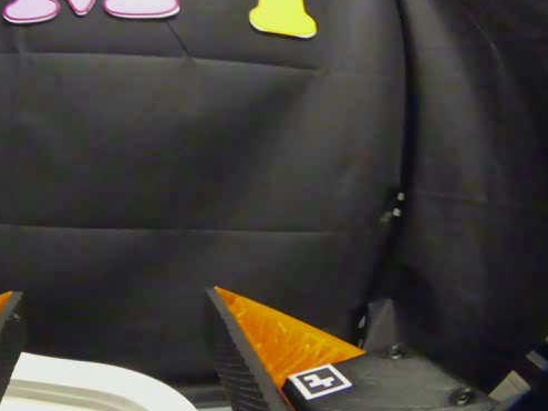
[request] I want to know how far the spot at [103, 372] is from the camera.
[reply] about 43 cm
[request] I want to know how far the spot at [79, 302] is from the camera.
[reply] about 66 cm
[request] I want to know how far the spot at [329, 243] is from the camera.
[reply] about 87 cm
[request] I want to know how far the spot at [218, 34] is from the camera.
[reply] about 66 cm
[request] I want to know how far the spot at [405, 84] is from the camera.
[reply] about 87 cm
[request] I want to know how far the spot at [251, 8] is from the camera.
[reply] about 68 cm
